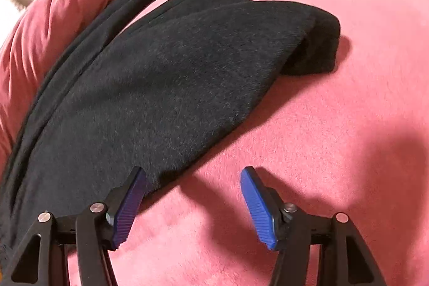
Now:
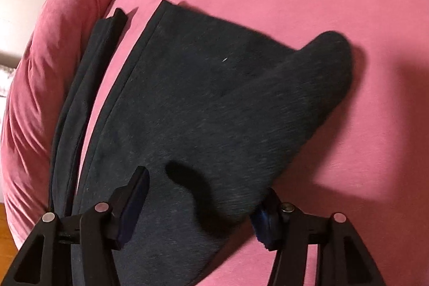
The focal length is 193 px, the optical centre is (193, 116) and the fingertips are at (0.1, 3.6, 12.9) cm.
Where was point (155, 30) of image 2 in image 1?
out of view
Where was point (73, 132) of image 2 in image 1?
[81, 59]
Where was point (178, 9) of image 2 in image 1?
out of view
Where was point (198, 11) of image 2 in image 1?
out of view
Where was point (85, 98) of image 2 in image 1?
[109, 28]
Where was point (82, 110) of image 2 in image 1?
[100, 39]
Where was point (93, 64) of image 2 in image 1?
[129, 3]
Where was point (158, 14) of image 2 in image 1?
out of view
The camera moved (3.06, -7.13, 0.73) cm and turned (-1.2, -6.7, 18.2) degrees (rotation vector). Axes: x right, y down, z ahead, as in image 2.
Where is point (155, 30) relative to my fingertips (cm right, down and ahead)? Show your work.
In image 1: out of view, so can't triangulate
Depth by eye ≈ 19.4 cm
Right of the camera ≈ -4.2 cm
Down from the camera ≈ -9.5 cm
From the fingertips = (right, down, depth) - fingertips = (-4.2, -9.5, 19.4) - (0.1, 3.6, 12.9) = (-4.3, -13.1, 6.5) cm
Is that point where the fingertips would close? no
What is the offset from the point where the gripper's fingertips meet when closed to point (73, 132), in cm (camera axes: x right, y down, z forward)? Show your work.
In image 1: (81, 59)
Lens distortion: too large to triangulate
Depth by eye ≈ 29.2 cm
Right of the camera ≈ -21.2 cm
Down from the camera ≈ 2.7 cm
From the fingertips = (right, down, depth) - fingertips = (-21.2, 2.7, 29.2) - (0.1, 3.6, 12.9) = (-21.3, -0.9, 16.3) cm
Is that point where the fingertips would close? no
